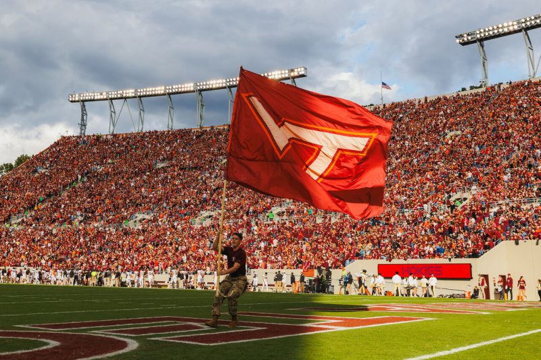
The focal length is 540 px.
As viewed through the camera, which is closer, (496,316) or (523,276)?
(496,316)

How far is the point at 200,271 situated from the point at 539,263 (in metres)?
21.6

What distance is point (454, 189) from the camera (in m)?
35.4

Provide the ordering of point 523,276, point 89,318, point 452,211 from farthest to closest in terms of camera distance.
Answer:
point 452,211 → point 523,276 → point 89,318

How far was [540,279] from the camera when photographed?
89.0 feet

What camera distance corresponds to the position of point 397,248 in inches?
1287

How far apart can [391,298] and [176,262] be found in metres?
21.5

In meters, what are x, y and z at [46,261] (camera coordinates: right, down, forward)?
(-20.34, 7.43, 48.81)

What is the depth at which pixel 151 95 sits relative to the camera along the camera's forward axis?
7038cm

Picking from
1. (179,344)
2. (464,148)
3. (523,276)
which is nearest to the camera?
(179,344)

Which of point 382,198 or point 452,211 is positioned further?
point 452,211

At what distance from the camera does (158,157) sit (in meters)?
61.2

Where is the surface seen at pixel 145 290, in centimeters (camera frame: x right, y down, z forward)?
(-768, 679, 3312)

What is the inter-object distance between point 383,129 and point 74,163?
59.1 m

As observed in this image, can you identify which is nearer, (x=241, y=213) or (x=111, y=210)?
(x=241, y=213)

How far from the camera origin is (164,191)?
54.2 m

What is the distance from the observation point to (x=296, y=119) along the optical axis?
1194 cm

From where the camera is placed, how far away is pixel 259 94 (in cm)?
1170

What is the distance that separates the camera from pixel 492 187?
33469 mm

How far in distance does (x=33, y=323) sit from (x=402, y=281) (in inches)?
960

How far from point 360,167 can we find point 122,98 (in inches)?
2529

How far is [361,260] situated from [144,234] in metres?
22.5

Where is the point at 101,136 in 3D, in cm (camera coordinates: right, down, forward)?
(-2194, -563, 6994)
